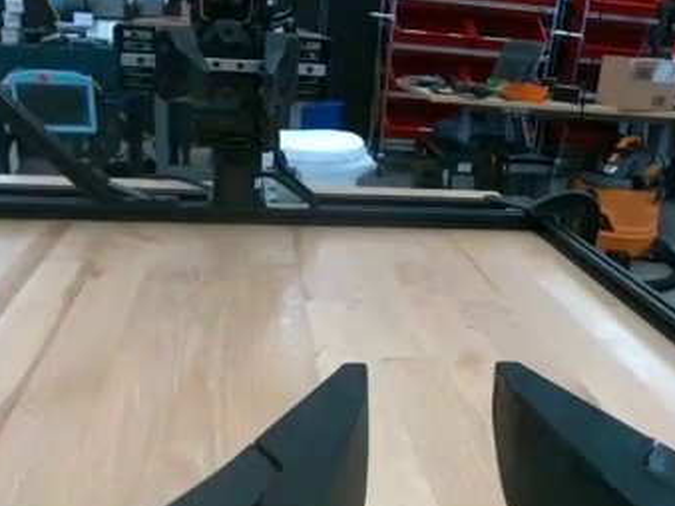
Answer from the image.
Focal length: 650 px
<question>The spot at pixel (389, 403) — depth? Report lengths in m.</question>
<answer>0.41</answer>
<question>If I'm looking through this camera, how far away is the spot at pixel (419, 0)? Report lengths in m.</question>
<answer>4.33</answer>
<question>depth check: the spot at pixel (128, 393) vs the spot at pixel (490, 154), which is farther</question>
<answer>spot at pixel (490, 154)</answer>
